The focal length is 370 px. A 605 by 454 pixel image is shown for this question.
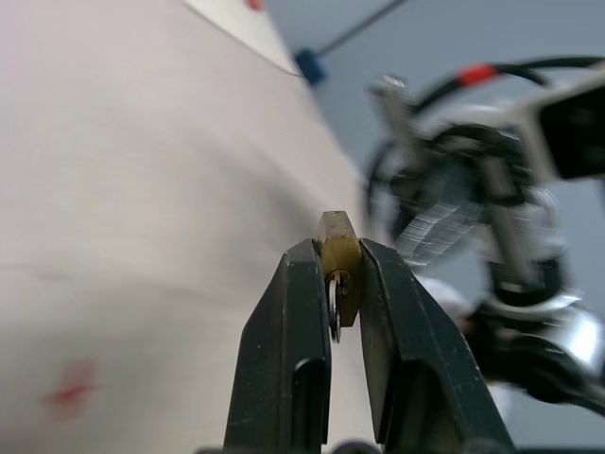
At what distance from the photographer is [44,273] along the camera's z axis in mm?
114

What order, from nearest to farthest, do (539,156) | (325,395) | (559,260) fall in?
(325,395)
(539,156)
(559,260)

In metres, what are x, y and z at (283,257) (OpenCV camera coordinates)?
(-0.004, 0.007, 0.084)

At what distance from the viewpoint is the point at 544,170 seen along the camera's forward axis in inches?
6.94

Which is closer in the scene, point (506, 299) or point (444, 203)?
point (444, 203)

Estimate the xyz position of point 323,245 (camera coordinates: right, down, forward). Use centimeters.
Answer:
(0.5, 0.5, 9.1)

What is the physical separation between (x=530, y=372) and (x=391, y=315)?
0.933ft

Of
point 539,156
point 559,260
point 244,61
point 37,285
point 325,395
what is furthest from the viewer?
point 244,61

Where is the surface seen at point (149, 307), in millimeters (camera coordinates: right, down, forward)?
(-59, 31, 143)

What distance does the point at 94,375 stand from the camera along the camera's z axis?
0.367 feet

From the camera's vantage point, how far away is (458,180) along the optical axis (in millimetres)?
180

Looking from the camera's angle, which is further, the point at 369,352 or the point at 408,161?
the point at 408,161

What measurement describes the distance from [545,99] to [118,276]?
19.7 centimetres

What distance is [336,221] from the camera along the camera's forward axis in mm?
103

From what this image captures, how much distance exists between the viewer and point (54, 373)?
10.3 cm

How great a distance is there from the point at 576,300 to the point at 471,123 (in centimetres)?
19.8

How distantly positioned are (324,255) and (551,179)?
147mm

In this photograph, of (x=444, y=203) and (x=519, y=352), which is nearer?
(x=444, y=203)

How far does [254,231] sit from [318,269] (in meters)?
0.177

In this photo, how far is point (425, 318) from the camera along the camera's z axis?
66 mm

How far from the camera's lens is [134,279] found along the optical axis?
0.143 m

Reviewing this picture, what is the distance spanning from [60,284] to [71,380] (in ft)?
0.100

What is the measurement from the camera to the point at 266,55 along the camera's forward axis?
544 millimetres
